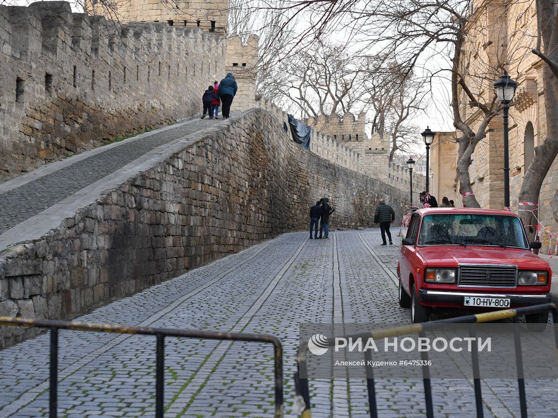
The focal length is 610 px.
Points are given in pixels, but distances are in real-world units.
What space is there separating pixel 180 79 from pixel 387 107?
11.3 meters

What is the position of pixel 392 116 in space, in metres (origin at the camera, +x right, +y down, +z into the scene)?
(8.89, -7.26, 47.40)

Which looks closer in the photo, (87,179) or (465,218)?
(465,218)

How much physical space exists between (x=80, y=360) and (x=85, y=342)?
0.70 meters

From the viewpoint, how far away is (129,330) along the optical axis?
296 cm

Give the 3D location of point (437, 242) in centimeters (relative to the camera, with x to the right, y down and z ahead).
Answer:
(202, 42, 768)

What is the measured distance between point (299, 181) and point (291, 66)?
1792 cm

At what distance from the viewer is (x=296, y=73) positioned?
150 feet

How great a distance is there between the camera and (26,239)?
6.78 meters

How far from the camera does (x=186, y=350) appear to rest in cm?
587

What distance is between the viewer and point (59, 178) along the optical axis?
1088 centimetres

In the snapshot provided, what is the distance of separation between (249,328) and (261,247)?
39.4 feet

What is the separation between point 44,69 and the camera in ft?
41.5

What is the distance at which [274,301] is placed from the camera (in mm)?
8996

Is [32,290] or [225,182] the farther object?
[225,182]

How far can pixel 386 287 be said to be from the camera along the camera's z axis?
34.6 feet

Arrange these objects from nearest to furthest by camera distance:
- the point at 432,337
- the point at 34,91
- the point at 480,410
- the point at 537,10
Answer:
the point at 480,410 < the point at 432,337 < the point at 537,10 < the point at 34,91

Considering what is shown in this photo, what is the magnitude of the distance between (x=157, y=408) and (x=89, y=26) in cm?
1364

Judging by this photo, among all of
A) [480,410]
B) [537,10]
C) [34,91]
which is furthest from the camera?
[34,91]

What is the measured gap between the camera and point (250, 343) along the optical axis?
20.6 feet

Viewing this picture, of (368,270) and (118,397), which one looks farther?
(368,270)

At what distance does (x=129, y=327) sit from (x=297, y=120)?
93.9 feet

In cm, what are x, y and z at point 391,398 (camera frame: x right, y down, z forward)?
(82, 139, 443)
